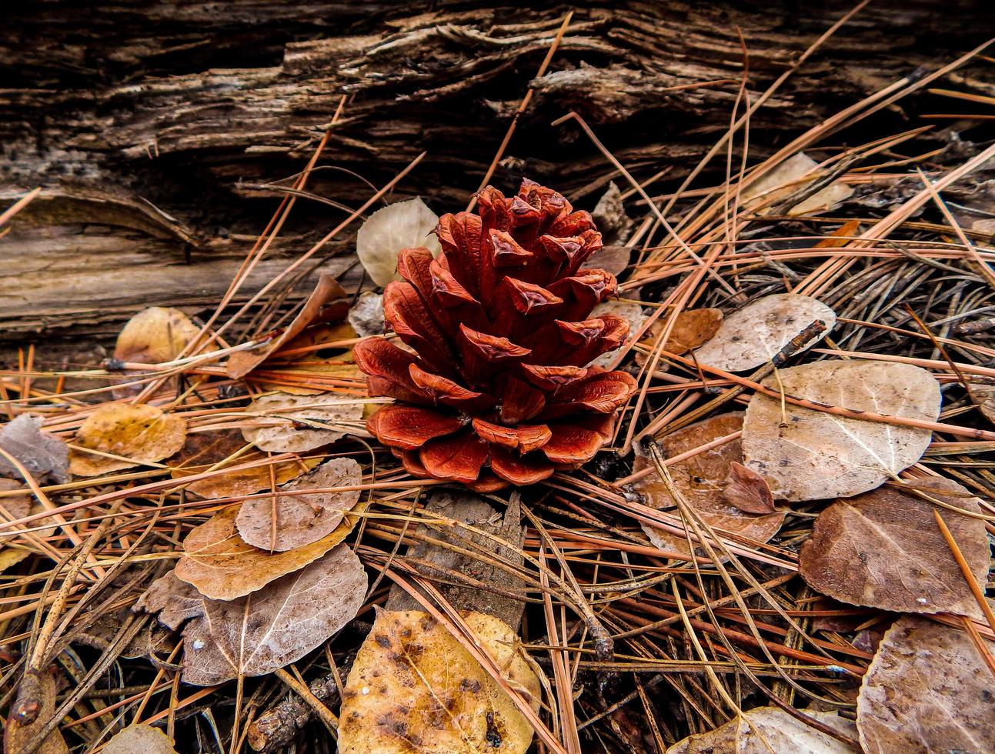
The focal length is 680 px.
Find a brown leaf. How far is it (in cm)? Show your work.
Pixel: (838, 438)
Opposite edges: (746, 457), (939, 395)
Apparent size = √((939 - 746)² + (457 - 395)²) = 203 px
Real size ≈ 4.6 cm
Distance from the camera = focal length × real size / apparent size = 680 × 4.6 / 203 = 15.4 cm
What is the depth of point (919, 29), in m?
0.214
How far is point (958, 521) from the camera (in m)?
0.140
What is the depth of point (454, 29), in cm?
19.0
